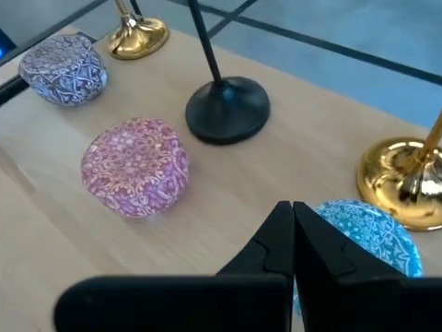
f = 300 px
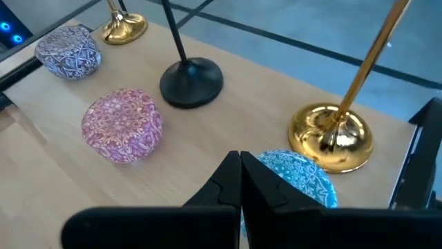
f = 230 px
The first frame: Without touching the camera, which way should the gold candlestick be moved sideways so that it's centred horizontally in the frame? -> Right.
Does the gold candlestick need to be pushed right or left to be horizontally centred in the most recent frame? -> Right.
